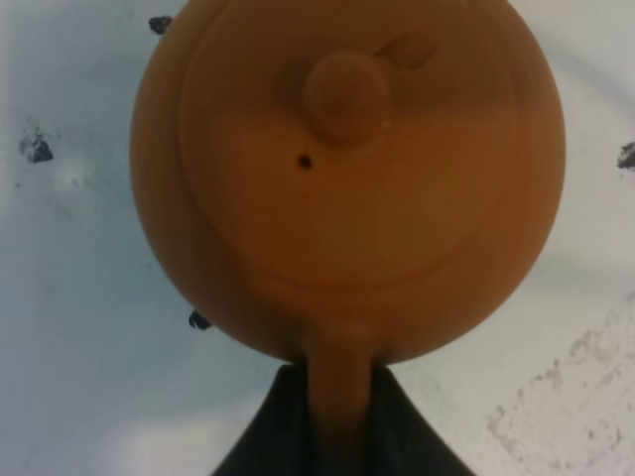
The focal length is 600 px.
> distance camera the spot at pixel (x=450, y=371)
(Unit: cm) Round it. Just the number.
20
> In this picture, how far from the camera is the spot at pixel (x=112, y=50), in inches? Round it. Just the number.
8
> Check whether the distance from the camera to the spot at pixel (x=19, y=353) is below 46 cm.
yes
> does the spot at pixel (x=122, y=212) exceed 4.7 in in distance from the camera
yes
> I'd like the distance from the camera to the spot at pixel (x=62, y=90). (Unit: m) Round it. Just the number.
0.20
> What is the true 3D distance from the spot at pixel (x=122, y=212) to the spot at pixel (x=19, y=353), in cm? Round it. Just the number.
6
